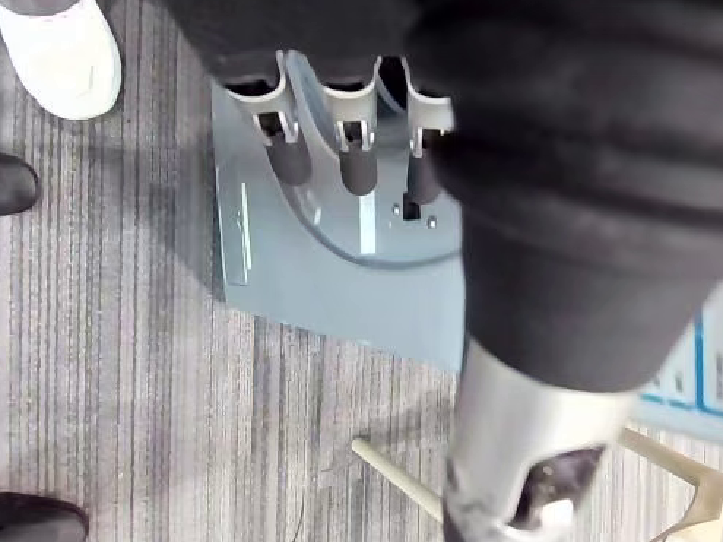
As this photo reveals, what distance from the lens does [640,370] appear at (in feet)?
0.190

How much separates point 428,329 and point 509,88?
0.187 m

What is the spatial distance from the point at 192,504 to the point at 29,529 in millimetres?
167

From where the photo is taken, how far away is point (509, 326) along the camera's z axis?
6.1 cm

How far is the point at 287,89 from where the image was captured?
129mm

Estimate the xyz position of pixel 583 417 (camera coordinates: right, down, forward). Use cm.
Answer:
(3.3, 2.2, 6.1)

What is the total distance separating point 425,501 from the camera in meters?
0.560

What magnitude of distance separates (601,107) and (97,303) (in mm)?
609

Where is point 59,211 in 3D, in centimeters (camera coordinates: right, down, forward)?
(-33.3, -6.7, 53.1)

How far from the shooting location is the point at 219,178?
1.785ft

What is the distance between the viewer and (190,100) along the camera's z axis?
1.906ft

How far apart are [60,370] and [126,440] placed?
113 millimetres

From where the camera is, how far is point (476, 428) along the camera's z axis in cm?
7.0

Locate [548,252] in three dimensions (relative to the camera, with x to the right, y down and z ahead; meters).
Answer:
(0.023, -0.002, 0.052)

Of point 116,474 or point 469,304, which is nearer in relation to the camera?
point 469,304

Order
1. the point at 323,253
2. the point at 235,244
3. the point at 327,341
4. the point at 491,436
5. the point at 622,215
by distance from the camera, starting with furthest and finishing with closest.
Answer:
the point at 327,341 > the point at 235,244 > the point at 323,253 > the point at 491,436 > the point at 622,215

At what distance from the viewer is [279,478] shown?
0.662 metres

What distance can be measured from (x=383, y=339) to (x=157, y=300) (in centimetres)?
40.9

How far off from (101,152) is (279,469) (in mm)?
477

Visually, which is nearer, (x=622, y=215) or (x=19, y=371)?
(x=622, y=215)

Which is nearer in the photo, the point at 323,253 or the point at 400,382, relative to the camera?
the point at 323,253

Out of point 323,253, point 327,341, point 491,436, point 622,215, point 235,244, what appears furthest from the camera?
point 327,341

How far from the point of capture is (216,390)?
24.29 inches
